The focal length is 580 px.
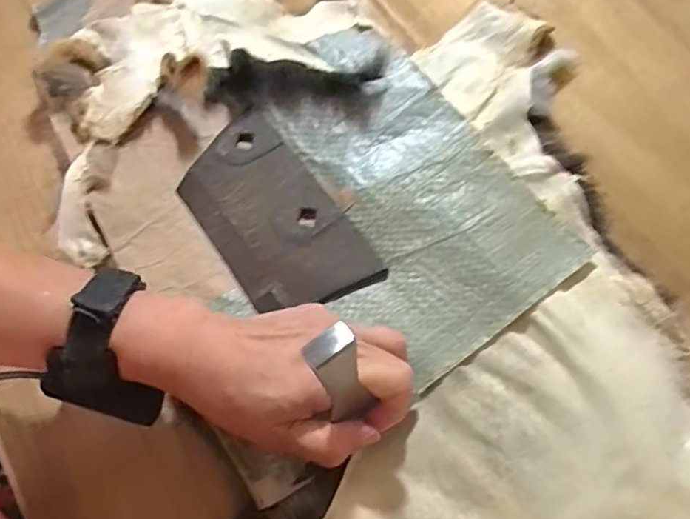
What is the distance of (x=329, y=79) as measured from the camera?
458 mm

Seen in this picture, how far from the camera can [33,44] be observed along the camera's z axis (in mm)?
526

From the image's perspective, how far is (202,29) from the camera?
0.482 m

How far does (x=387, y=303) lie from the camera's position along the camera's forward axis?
402mm

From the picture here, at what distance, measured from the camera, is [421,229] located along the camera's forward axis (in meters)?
0.418

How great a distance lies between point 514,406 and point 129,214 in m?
0.304

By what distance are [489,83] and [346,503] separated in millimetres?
334

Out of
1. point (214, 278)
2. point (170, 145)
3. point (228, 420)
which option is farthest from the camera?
point (170, 145)

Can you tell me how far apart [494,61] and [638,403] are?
0.930 ft

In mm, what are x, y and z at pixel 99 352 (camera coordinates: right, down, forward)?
(-130, 49, 309)

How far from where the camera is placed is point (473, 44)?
19.13 inches

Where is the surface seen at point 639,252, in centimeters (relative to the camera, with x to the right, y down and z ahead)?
(21.0, -0.5, 41.6)

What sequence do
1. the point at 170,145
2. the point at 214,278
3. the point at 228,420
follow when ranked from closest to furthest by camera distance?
the point at 228,420 < the point at 214,278 < the point at 170,145

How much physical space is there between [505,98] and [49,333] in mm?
356

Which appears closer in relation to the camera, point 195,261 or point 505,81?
point 195,261

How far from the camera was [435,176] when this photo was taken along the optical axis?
0.431m

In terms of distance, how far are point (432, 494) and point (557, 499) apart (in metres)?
0.073

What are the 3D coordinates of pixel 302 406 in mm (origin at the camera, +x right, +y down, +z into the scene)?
(-23, 77, 307)

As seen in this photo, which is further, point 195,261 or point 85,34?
point 85,34

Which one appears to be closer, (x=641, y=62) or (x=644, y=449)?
(x=644, y=449)

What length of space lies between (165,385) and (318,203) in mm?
178

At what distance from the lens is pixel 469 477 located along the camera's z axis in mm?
354

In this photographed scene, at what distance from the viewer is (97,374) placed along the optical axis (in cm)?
32.3
